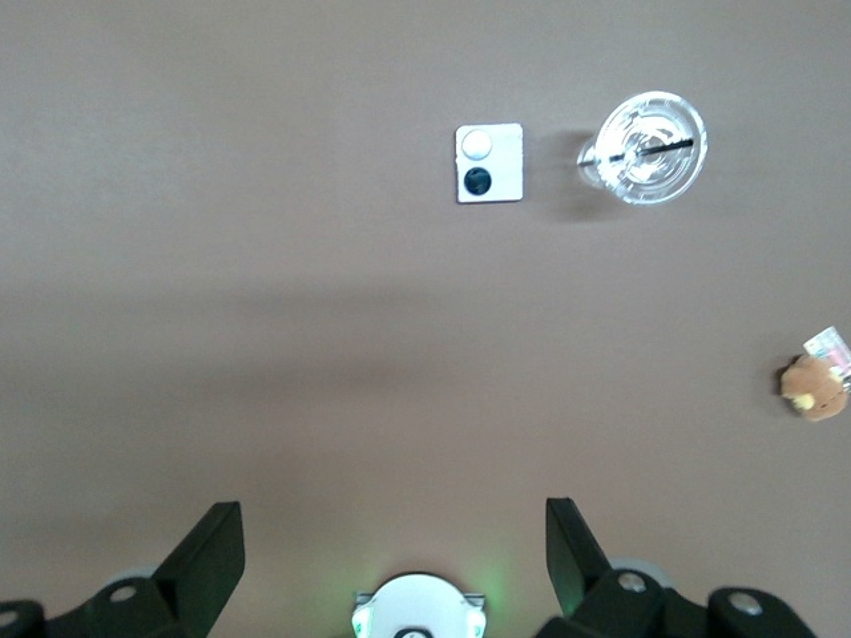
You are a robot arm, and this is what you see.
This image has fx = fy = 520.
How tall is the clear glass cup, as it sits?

6.8 inches

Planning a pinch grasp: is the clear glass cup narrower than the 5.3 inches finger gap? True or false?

True

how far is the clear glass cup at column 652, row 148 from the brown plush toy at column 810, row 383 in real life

15.2 inches

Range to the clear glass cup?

17.5 inches

